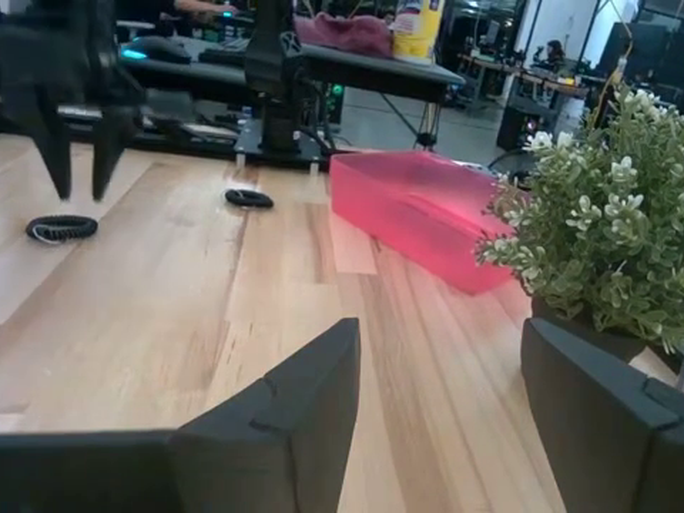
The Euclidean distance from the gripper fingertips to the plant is 17 centimetres.
